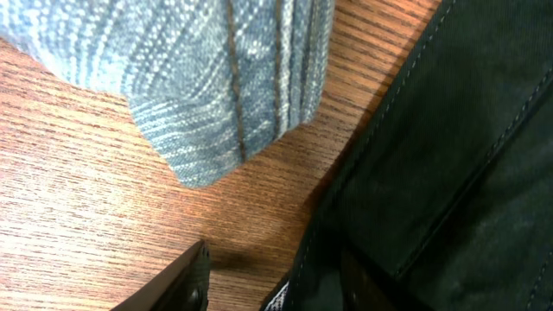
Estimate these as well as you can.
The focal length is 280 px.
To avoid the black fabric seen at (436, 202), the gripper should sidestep left.
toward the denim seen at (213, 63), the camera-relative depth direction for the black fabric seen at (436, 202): closer
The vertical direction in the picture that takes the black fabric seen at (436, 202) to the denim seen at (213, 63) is up.
